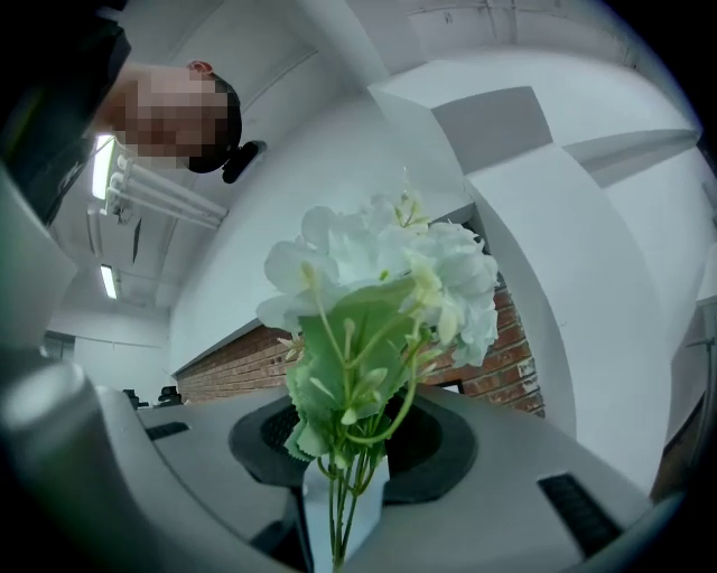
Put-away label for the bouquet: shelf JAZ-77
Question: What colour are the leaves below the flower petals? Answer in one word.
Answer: Green

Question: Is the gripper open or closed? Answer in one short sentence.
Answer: The gripper's jaws can't be made out clearly enough to tell.

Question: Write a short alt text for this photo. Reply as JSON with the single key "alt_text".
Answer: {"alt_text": "Fisheye view of a bunch of flowers in front of a grey surface, with a brick wall behind and a person at the upper left"}

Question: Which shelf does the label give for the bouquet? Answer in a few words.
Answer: Shelf JAZ-77

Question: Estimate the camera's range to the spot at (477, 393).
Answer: Around 17.0 inches

